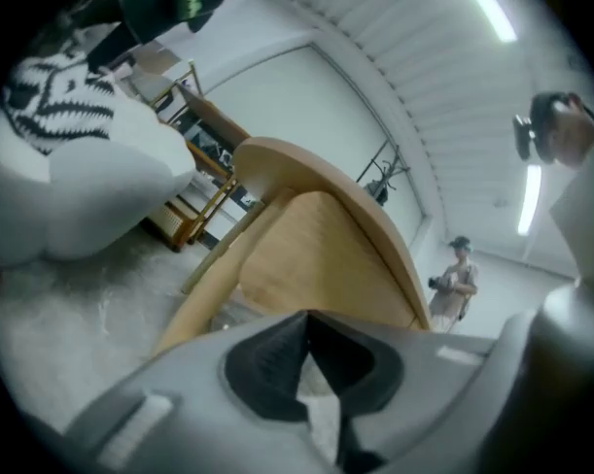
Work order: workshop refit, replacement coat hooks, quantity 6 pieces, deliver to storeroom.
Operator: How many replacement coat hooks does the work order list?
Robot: 6 pieces
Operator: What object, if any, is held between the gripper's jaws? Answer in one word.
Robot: Nothing
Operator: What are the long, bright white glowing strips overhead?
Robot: Ceiling lights
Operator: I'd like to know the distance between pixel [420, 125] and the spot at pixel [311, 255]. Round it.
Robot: 9 feet
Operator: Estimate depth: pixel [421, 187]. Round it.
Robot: 7 feet
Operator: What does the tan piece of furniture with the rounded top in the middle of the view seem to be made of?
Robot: Wood
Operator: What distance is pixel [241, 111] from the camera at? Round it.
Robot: 3 feet
